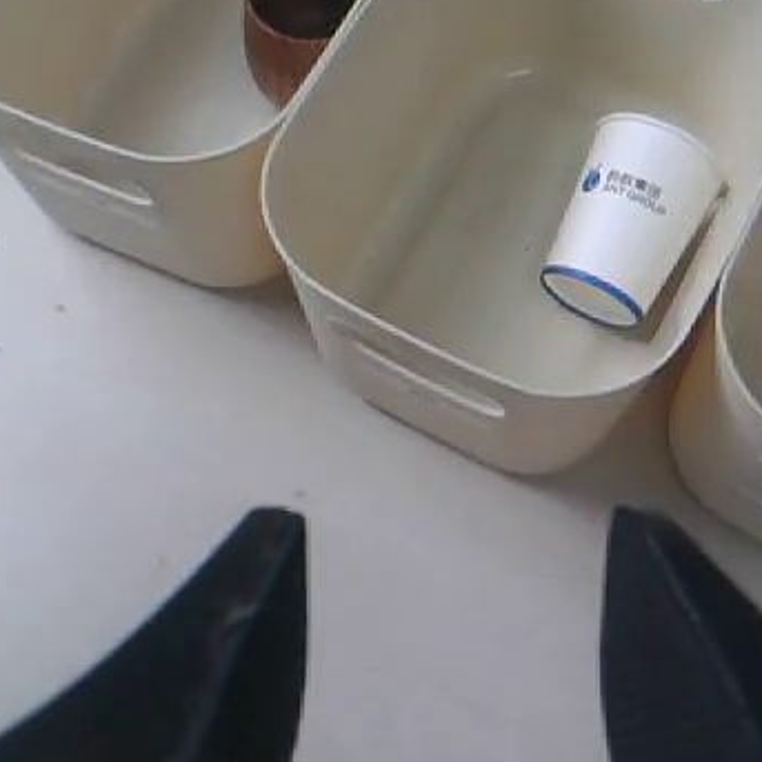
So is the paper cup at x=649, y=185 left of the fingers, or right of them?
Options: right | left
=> right
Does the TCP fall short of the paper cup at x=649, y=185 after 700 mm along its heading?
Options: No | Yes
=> No
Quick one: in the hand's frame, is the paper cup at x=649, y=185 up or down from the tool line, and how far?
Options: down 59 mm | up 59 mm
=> down 59 mm
